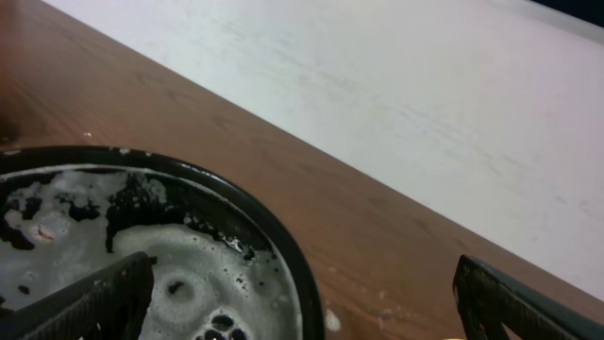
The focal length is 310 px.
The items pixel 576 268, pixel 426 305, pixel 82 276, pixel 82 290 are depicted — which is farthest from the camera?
pixel 576 268

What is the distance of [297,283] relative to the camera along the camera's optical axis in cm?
31.4

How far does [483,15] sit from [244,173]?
0.45m

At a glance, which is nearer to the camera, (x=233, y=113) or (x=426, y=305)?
(x=426, y=305)

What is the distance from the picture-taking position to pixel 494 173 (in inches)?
21.65

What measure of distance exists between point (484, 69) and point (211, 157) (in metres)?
0.47

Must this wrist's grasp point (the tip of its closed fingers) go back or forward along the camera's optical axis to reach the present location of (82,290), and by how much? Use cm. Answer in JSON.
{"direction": "back", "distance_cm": 2.7}

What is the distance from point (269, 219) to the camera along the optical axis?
1.223 feet

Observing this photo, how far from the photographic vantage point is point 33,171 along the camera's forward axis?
305 mm

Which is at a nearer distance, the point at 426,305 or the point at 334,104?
the point at 426,305

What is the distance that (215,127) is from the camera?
0.55 metres

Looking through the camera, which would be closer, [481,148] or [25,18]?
[481,148]

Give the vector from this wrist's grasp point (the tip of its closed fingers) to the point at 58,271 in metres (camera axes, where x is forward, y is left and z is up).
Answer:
(0.142, 0.188, -0.046)

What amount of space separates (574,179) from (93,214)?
69.5 centimetres

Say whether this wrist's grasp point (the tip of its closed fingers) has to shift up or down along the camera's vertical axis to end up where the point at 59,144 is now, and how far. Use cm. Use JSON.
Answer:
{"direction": "up", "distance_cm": 6.4}

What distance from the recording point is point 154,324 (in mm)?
231

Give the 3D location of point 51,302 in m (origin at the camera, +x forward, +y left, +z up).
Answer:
(0.063, 0.051, -0.028)

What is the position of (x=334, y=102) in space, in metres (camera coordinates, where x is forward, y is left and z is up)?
(0.605, -0.070, 0.130)

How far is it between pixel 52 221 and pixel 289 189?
28.8cm

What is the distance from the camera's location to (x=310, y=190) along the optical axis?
0.50 meters

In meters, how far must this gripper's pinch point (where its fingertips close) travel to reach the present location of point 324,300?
0.25

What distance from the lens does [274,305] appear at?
28.7 centimetres

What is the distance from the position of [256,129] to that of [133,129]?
22.8 cm

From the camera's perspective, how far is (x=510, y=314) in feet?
0.23

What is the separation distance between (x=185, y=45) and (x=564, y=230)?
0.83 m

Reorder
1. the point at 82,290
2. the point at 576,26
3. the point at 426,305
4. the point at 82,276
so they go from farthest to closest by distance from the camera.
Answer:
1. the point at 576,26
2. the point at 426,305
3. the point at 82,276
4. the point at 82,290

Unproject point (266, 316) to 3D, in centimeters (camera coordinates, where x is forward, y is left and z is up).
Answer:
(27.5, 2.9, -13.4)
